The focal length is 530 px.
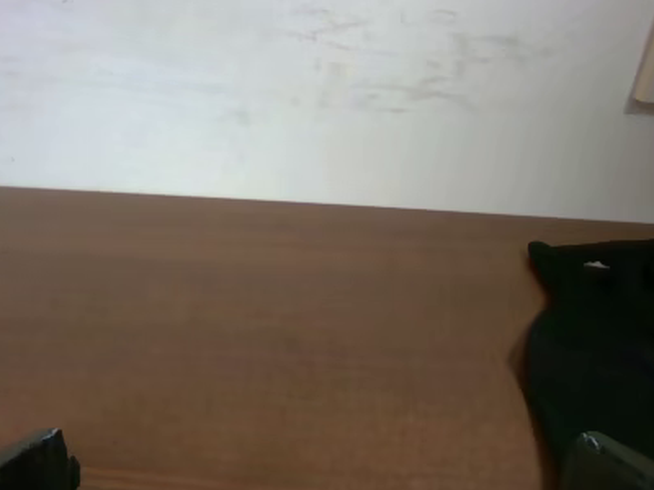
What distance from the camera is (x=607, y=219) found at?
636 millimetres

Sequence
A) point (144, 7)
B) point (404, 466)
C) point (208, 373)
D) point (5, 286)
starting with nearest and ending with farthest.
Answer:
point (404, 466)
point (208, 373)
point (5, 286)
point (144, 7)

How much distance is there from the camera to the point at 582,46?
0.548 meters

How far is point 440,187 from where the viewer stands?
0.618 meters

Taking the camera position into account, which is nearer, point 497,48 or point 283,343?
point 283,343

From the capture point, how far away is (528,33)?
543 millimetres

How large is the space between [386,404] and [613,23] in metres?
0.453

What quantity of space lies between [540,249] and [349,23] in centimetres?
29.9

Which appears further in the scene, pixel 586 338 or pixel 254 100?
pixel 254 100

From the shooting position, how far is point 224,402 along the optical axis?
335mm

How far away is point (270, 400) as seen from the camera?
1.111 ft

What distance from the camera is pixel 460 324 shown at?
1.397 feet

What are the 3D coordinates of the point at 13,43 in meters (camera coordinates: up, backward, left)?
(0.209, -0.547, 0.325)

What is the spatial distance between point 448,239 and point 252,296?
229 mm

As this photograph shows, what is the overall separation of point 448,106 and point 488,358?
0.979 feet

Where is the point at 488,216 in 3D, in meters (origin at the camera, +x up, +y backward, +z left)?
(0.033, -0.620, -0.187)

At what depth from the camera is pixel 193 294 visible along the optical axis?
0.442 m

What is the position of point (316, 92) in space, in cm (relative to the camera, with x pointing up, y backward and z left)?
(16.2, -57.0, 1.1)

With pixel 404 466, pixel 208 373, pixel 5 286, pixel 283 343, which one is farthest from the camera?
pixel 5 286

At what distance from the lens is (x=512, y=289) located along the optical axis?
47.7 cm

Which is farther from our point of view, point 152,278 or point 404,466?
point 152,278

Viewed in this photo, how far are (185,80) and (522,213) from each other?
411 millimetres

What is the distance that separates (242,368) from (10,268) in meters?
0.248
